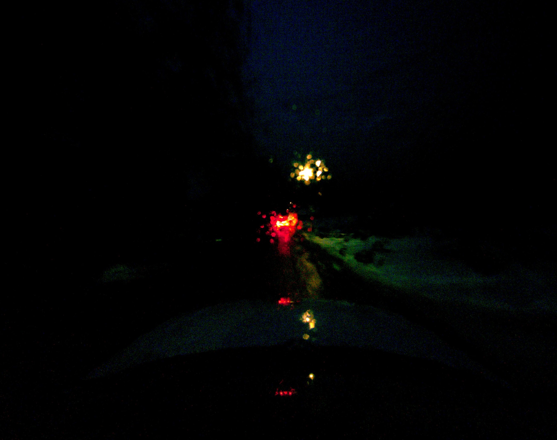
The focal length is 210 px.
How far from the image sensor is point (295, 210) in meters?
72.4

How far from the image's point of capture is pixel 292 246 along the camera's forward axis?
1205 centimetres

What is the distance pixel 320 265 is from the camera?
7.02 m

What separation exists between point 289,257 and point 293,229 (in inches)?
2529

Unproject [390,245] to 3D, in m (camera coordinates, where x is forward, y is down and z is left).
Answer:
(9.99, 1.29, -5.21)

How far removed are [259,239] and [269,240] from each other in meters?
1.88

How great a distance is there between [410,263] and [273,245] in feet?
24.9

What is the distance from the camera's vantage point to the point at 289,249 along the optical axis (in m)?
11.1

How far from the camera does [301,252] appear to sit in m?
9.72

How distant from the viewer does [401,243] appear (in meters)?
11.0

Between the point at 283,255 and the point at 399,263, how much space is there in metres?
4.43

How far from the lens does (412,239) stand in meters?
12.0

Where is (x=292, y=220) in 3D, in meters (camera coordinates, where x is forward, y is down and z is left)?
(72.51, 0.51, -3.39)

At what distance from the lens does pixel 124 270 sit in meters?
6.57

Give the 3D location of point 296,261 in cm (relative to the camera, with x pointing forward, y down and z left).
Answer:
(778, 157, -51)

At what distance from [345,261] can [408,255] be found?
250cm

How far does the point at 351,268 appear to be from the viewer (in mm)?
6141

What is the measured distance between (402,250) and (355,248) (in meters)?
1.92
